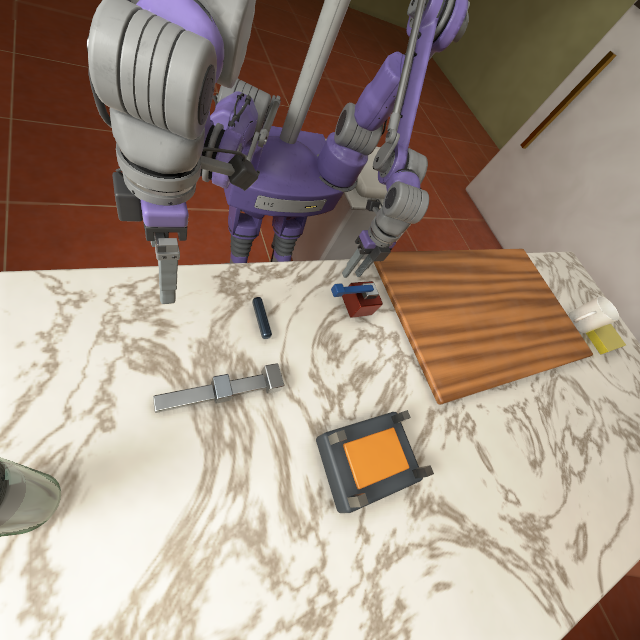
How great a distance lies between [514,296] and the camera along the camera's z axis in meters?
1.120

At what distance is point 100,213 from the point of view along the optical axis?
174.3cm

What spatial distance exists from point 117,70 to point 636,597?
2.986 m

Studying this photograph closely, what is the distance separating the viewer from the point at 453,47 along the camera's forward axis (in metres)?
4.556

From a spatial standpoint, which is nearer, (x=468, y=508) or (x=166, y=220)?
(x=166, y=220)

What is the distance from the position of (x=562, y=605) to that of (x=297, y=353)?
2.466 ft

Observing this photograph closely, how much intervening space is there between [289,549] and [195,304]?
487mm

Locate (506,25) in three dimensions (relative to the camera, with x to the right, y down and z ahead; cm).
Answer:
(216.5, -341.8, 392.6)

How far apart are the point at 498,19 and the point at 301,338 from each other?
5.291m

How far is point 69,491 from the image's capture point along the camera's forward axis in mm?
496

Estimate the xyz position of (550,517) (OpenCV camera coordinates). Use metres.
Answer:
(0.536, 0.459, 0.786)

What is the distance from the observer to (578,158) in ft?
8.086

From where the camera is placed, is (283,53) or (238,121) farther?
(283,53)

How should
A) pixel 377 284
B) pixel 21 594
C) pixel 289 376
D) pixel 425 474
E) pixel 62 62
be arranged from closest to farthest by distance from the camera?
pixel 21 594 < pixel 425 474 < pixel 289 376 < pixel 377 284 < pixel 62 62

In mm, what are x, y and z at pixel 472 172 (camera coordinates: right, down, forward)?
(1615, -1562, 3582)

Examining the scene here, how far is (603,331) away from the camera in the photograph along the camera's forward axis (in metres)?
1.212

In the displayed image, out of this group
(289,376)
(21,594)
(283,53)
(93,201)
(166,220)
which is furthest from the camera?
(283,53)

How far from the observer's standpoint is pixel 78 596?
449mm

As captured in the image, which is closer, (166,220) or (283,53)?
(166,220)

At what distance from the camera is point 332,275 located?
89.2 cm

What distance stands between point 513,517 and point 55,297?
103.6 cm

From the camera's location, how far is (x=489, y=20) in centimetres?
409.2

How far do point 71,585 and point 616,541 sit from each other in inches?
44.62
